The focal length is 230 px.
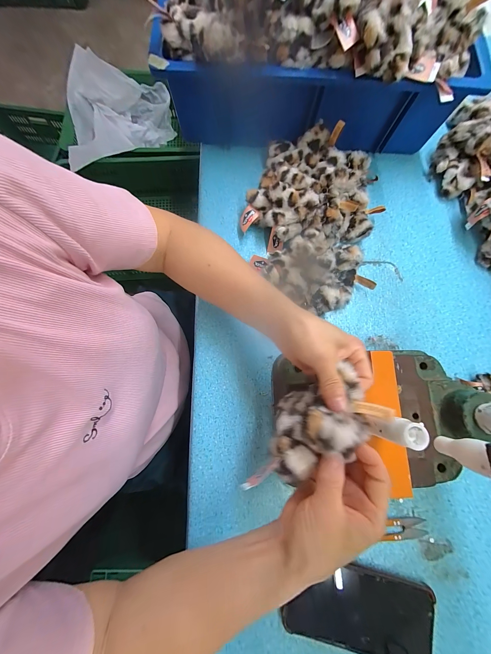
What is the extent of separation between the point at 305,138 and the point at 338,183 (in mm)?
113

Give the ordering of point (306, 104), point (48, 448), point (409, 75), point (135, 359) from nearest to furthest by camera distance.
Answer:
point (48, 448) < point (135, 359) < point (409, 75) < point (306, 104)

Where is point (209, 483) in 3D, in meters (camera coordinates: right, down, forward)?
(-0.046, 0.198, 0.294)

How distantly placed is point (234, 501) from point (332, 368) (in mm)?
219

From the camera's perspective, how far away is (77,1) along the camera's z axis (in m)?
1.428

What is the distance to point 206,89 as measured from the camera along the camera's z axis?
318mm

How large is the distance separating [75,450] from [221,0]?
52.2 cm

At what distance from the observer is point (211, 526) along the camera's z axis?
28.5 centimetres

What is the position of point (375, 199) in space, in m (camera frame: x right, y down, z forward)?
(0.217, -0.212, 0.388)

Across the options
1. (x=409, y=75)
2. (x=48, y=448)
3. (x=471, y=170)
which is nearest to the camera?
(x=48, y=448)

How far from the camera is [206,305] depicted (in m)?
0.347

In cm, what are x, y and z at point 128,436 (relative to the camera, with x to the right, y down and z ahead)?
(-12.9, 12.1, 25.8)

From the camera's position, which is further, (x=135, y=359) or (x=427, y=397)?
(x=427, y=397)

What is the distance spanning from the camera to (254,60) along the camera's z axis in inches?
11.30

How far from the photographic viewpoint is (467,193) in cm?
38.3

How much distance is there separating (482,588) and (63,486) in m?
0.480

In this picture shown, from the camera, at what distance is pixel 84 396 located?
201 millimetres

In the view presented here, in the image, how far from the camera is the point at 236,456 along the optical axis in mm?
302

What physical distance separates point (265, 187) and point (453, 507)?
1.663 ft

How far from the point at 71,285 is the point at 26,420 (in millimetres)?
98

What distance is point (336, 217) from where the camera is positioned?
328 millimetres

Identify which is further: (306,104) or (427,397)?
(306,104)

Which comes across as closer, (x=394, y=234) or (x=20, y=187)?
(x=20, y=187)
